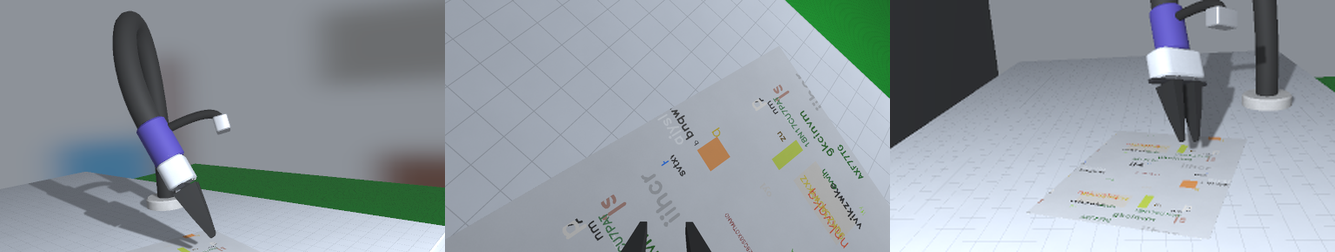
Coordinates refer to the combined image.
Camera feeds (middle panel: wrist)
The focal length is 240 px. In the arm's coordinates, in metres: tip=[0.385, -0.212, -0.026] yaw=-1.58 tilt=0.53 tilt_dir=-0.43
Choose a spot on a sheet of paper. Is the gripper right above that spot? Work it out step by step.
Sheet of paper: pixel (709, 175)
Spot straight below the gripper: (655, 218)
Offset right in the picture ≈ 0.043 m
Offset up in the picture ≈ 0.031 m
Picture right, in the arm's axes = (cos(yaw), sin(yaw)) = (cos(-1.58), sin(-1.58)) = (-0.009, -1.000)
Picture up, in the arm's axes = (-sin(yaw), cos(yaw)) = (1.000, -0.009)
Move = offset right × picture right + offset up × picture up = 0.043 × (-0.009, -1.000) + 0.031 × (1.000, -0.009) = (0.031, -0.043) m
New position = tip + move = (0.385, -0.212) + (0.031, -0.043) = (0.416, -0.255) m
Distance to move = √(0.031² + (-0.043)²) = 0.053 m
Lined up (within 0.02 m)? 0.053 ≥ 0.02, so no
